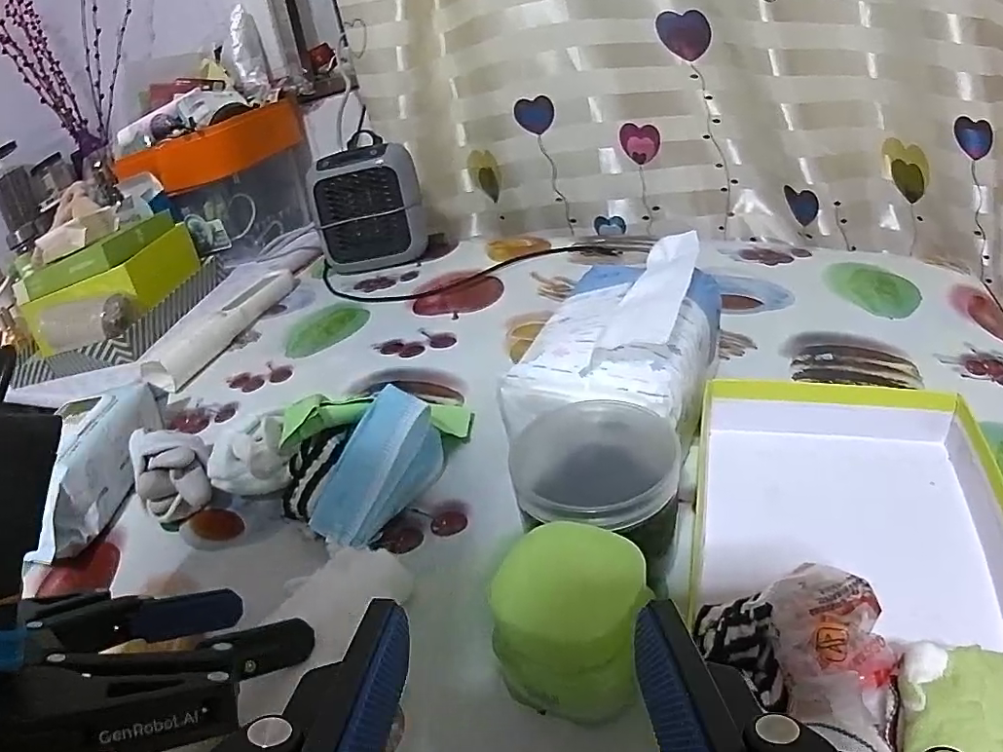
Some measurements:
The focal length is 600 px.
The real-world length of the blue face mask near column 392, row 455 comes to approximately 0.082 m.
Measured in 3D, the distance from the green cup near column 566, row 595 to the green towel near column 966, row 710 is 0.142 m.
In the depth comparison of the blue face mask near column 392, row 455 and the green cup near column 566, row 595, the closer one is the green cup.
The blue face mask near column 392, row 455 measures 0.045 m across.
